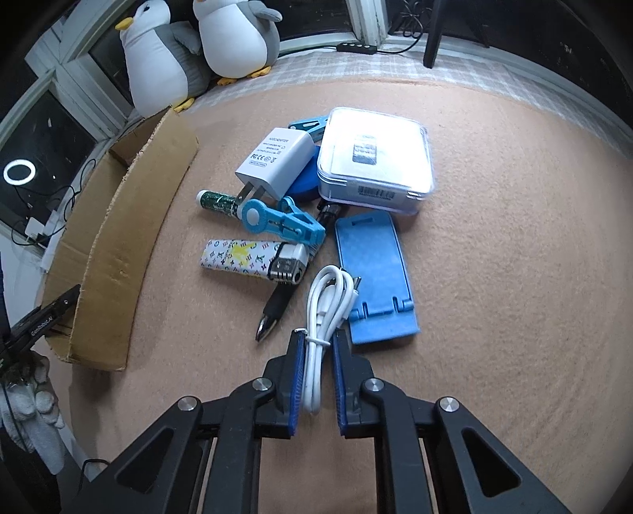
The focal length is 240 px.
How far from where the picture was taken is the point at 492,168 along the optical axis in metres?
0.143

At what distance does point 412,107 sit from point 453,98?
0.198 feet

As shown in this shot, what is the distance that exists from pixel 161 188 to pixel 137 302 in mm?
108

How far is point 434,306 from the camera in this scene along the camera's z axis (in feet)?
0.407

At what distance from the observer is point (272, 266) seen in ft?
0.431

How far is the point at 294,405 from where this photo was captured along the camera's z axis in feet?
0.227

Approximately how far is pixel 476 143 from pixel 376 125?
100mm

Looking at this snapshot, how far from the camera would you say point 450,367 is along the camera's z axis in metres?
0.111

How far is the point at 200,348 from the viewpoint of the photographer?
0.484ft

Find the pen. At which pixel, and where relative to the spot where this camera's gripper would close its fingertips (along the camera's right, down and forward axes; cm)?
[277,307], offset (-2.4, -1.8, 0.7)

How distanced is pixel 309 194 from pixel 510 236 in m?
0.142

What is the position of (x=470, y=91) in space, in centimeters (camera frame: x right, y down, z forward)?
(17.9, -21.4, 18.2)

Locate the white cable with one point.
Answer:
(325,301)

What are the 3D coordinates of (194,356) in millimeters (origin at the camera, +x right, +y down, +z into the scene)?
(-85, 56, 146)

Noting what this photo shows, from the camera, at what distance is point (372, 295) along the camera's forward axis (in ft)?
0.423

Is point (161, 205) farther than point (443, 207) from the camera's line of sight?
Yes

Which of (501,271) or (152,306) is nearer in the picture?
(501,271)

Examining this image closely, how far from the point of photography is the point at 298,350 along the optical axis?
0.097 m

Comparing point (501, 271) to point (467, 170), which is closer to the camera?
point (501, 271)
